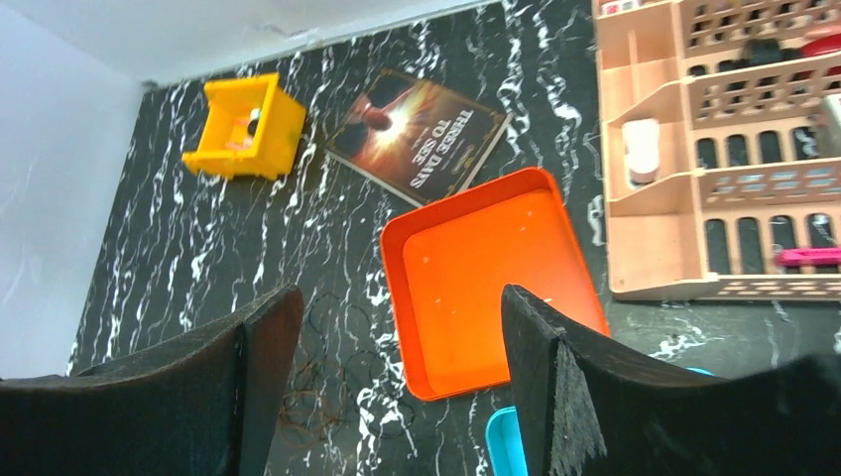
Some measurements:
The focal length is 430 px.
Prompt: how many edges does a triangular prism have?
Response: A triangular prism has 9 edges.

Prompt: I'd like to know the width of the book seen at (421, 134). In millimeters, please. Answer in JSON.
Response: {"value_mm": 147}

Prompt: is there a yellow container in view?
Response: Yes, there is.

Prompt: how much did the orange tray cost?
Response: I can't tell its price from a photo.

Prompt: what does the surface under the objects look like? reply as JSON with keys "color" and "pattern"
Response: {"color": "black and white", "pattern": "marbled"}

